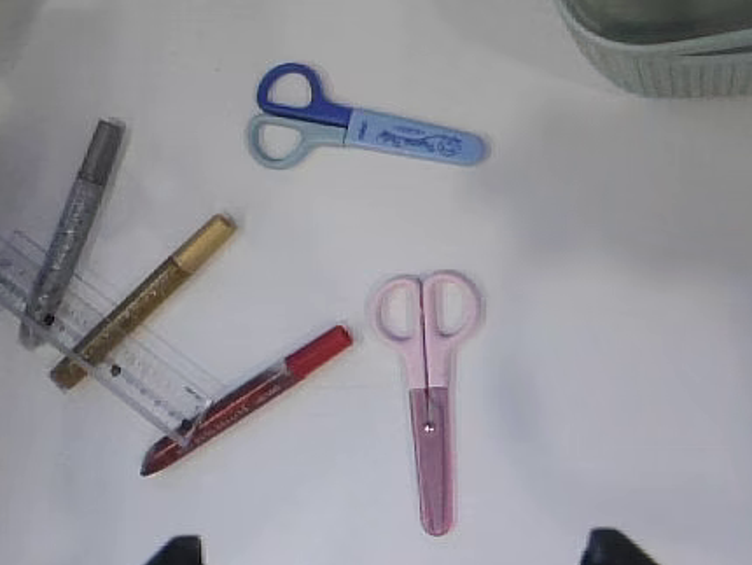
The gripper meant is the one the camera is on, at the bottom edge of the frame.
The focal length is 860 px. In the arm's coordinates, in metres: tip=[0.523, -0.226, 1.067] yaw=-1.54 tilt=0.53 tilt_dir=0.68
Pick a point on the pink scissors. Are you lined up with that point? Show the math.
Pink scissors: at (429, 347)
Going straight down, the gripper lands at: (582, 423)
Offset right in the picture ≈ -0.071 m
Offset up in the picture ≈ 0.034 m
Picture right, in the arm's axes = (cos(yaw), sin(yaw)) = (cos(-1.54), sin(-1.54)) = (0.031, -1.000)
Picture up, in the arm's axes = (-sin(yaw), cos(yaw)) = (1.000, 0.031)
Move = offset right × picture right + offset up × picture up = -0.071 × (0.031, -1.000) + 0.034 × (1.000, 0.031) = (0.032, 0.072) m
New position = tip + move = (0.523, -0.226) + (0.032, 0.072) = (0.555, -0.154) m
Distance to move = √(0.032² + 0.072²) = 0.079 m
Lined up (within 0.02 m)? 0.079 ≥ 0.02, so no
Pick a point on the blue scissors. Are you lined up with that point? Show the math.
Blue scissors: at (324, 121)
Going straight down, the gripper lands at: (582, 423)
Offset right in the picture ≈ -0.127 m
Offset up in the picture ≈ 0.148 m
Picture right, in the arm's axes = (cos(yaw), sin(yaw)) = (cos(-1.54), sin(-1.54)) = (0.031, -1.000)
Picture up, in the arm's axes = (-sin(yaw), cos(yaw)) = (1.000, 0.031)
Move = offset right × picture right + offset up × picture up = -0.127 × (0.031, -1.000) + 0.148 × (1.000, 0.031) = (0.144, 0.132) m
New position = tip + move = (0.523, -0.226) + (0.144, 0.132) = (0.667, -0.094) m
Distance to move = √(0.144² + 0.132²) = 0.195 m
Lined up (within 0.02 m)? 0.195 ≥ 0.02, so no
